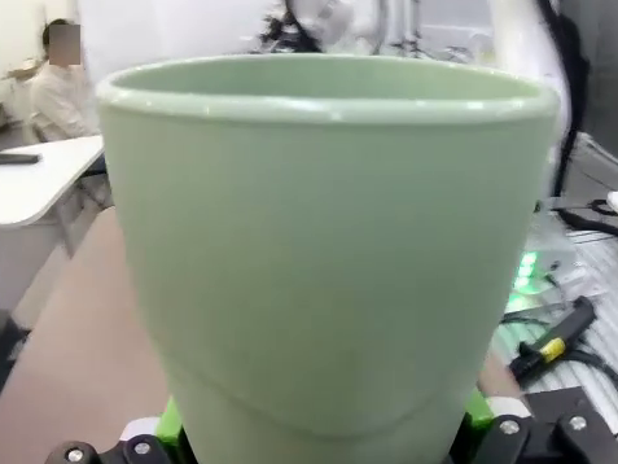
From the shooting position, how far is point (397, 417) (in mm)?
76

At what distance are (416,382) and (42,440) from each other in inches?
19.57

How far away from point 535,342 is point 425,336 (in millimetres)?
635

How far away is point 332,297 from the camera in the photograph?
6.0 cm

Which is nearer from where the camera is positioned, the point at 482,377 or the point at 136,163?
the point at 136,163

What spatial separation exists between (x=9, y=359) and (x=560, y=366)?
150.0 centimetres

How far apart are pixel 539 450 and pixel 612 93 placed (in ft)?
10.782

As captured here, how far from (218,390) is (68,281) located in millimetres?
712

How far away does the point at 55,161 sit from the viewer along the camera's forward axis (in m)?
1.189

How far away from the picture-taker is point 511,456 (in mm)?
86

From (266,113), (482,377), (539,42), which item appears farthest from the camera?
(539,42)

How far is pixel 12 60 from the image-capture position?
2.941 m

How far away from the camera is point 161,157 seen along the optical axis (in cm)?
5.6

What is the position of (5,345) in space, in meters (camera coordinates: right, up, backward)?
(-0.964, -0.367, -1.250)

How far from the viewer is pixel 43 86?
2.038 metres

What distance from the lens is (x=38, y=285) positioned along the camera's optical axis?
1.903m

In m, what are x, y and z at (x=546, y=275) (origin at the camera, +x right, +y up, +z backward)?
(0.402, -0.077, -0.728)

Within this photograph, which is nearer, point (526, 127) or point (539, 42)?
point (526, 127)

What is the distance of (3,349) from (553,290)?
1.501 m

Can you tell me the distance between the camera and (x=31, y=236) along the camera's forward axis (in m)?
2.290

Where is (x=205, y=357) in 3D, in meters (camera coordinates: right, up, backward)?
(-0.017, -0.020, -0.072)

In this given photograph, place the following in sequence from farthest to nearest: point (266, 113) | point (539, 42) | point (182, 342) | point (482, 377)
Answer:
1. point (539, 42)
2. point (482, 377)
3. point (182, 342)
4. point (266, 113)
